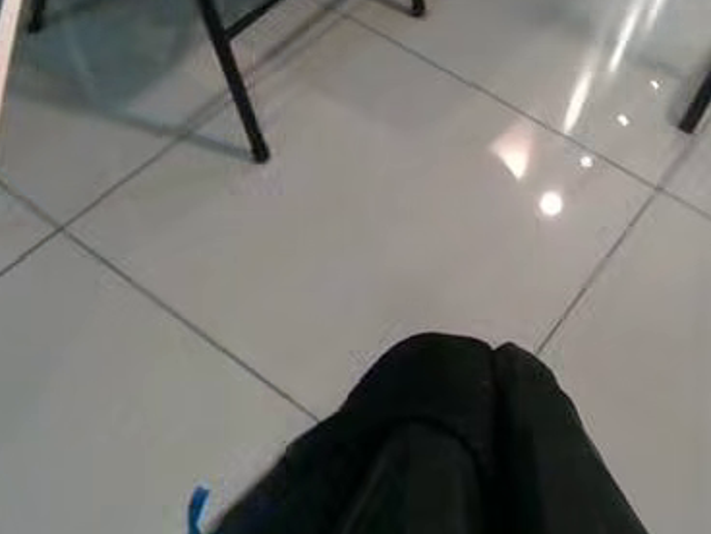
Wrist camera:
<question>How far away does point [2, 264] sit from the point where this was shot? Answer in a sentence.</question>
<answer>In this image, the depth of point [2, 264] is roughly 0.934 meters.</answer>
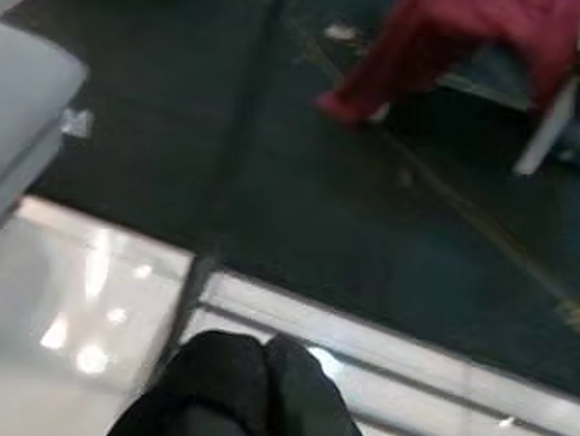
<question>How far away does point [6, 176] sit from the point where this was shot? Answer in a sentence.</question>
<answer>In this image, the depth of point [6, 176] is roughly 1.061 meters.</answer>
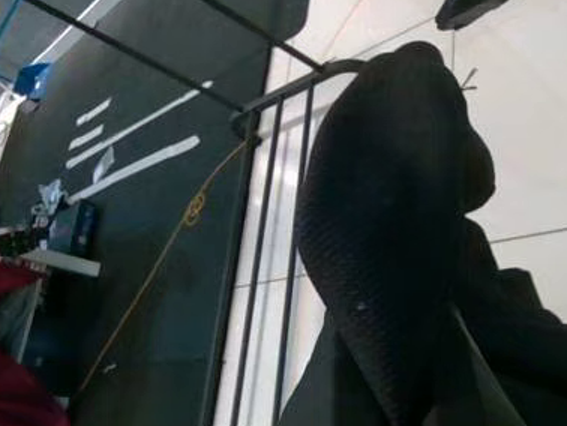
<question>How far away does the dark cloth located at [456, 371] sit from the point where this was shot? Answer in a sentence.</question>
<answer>In this image, the depth of the dark cloth located at [456, 371] is roughly 0.065 meters.</answer>
